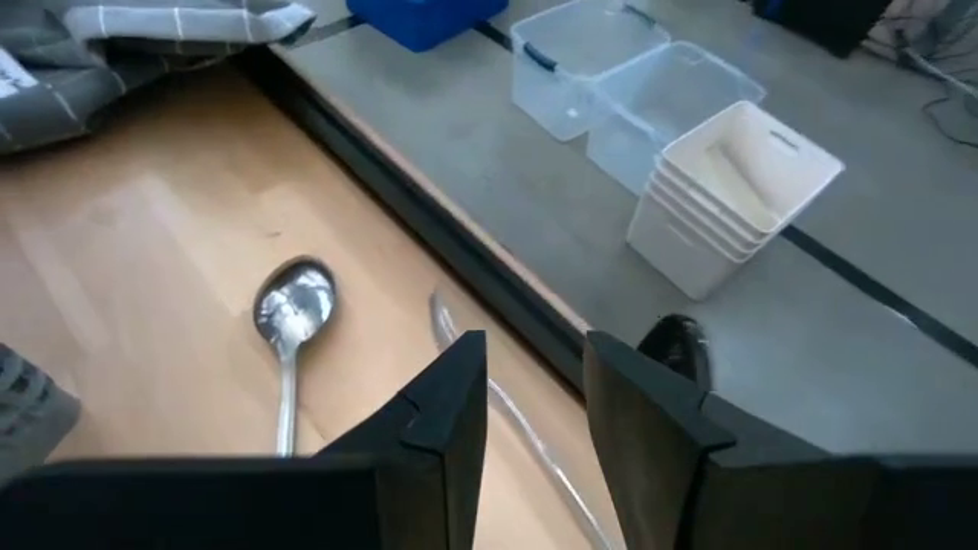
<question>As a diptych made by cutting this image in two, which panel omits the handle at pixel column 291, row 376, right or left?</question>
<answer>right</answer>
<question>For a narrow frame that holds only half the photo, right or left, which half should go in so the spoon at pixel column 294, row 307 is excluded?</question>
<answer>right</answer>
